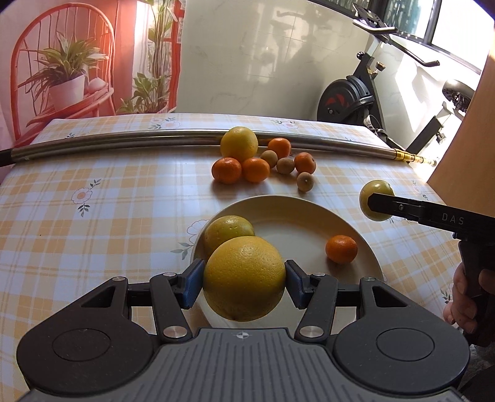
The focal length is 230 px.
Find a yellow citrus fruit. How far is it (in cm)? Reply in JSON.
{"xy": [244, 272], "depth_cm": 11.3}
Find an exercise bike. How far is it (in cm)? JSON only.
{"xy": [349, 101], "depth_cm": 111.8}
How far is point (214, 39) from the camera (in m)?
1.064
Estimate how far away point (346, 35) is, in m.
1.132
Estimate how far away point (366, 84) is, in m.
1.002
